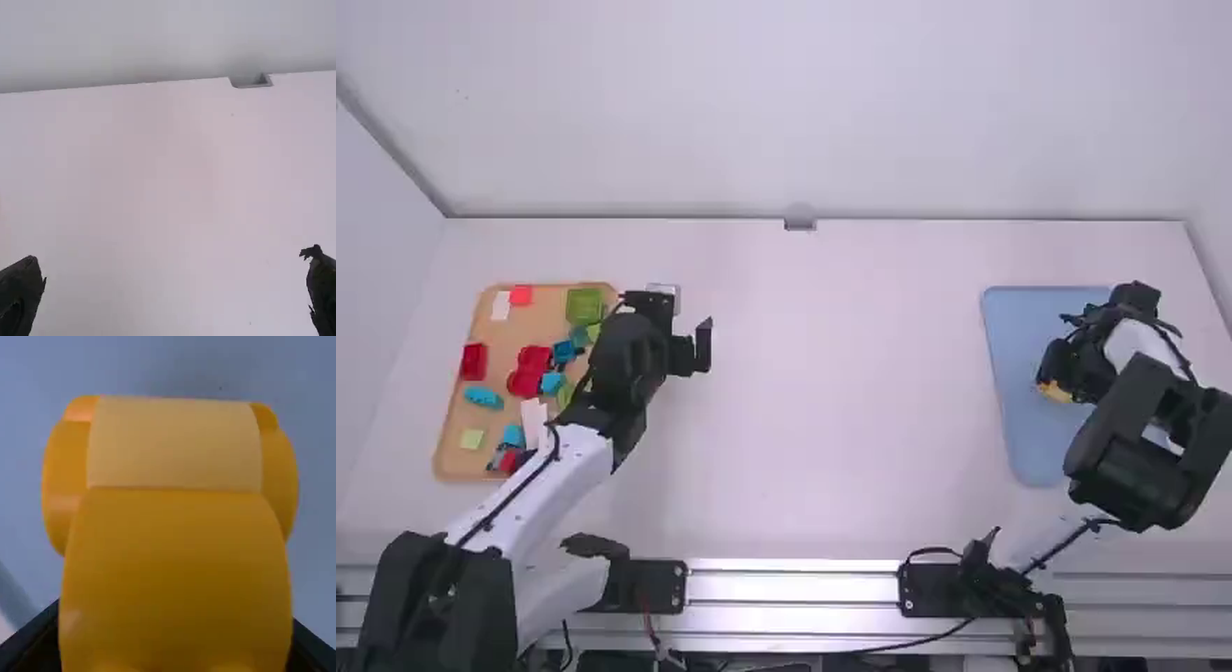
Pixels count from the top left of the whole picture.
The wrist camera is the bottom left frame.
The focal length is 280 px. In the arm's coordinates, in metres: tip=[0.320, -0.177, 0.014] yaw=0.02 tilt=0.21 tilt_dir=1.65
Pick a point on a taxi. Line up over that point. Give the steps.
Taxi: at (176, 581)
Spot straight below the gripper: (165, 553)
Offset right in the picture: about 0.004 m
Offset up in the picture: about 0.029 m, after correcting for the viewing angle (in raw pixels, the point is below the landing spot)
Picture right, in the arm's axes = (cos(yaw), sin(yaw)) = (cos(0.02), sin(0.02)) = (1.000, 0.020)
Picture up, in the arm's axes = (-sin(yaw), cos(yaw)) = (-0.020, 1.000)
Move = offset right * picture right + offset up * picture up = 0.004 * (1.000, 0.020) + 0.029 * (-0.020, 1.000) = (0.003, 0.029) m
Goal = tip + move = (0.320, -0.177) + (0.003, 0.029) = (0.323, -0.148) m
Length of the move = sqrt(0.003^2 + 0.029^2) = 0.029 m
Already lined up (within 0.02 m)? 0.029 >= 0.02, so no
